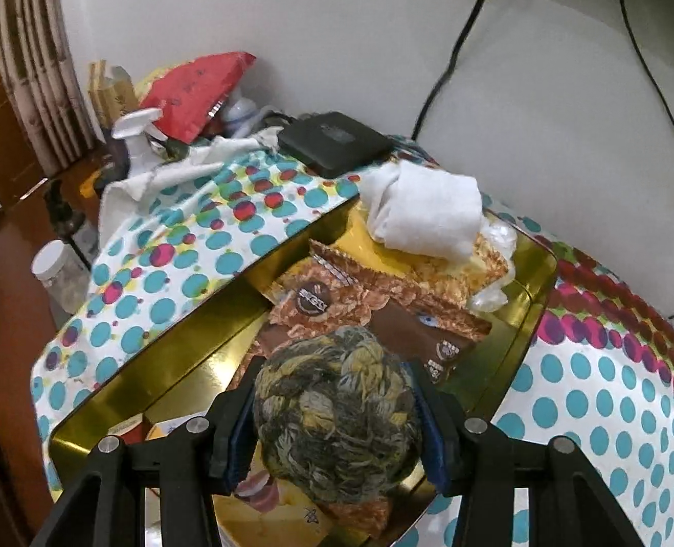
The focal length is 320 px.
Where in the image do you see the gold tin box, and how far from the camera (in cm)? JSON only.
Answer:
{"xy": [142, 361], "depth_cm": 14.8}

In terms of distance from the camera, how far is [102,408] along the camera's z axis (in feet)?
0.436

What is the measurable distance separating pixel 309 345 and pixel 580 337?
0.840 feet

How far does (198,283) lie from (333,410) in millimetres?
205

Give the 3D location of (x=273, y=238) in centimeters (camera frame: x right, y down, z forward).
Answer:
(-5.6, -3.1, 27.2)

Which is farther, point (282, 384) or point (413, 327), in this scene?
point (413, 327)

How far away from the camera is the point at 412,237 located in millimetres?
165

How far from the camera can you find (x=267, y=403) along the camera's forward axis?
79mm

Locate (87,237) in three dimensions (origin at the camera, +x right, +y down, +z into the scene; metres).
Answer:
(-0.362, -0.056, 0.349)

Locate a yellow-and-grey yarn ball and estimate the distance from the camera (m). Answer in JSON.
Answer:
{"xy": [337, 407], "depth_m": 0.071}

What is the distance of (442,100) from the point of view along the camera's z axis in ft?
0.977

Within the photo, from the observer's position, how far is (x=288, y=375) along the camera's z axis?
0.262 feet

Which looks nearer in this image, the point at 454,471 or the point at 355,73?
the point at 454,471

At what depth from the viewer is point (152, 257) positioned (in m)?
0.258

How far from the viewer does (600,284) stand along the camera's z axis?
9.74 inches

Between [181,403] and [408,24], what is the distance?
40.6cm

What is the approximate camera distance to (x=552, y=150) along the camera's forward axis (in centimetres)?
24.7

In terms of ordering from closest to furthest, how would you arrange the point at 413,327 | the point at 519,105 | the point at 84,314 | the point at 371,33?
the point at 413,327
the point at 84,314
the point at 519,105
the point at 371,33

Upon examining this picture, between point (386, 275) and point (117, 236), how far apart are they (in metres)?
0.314
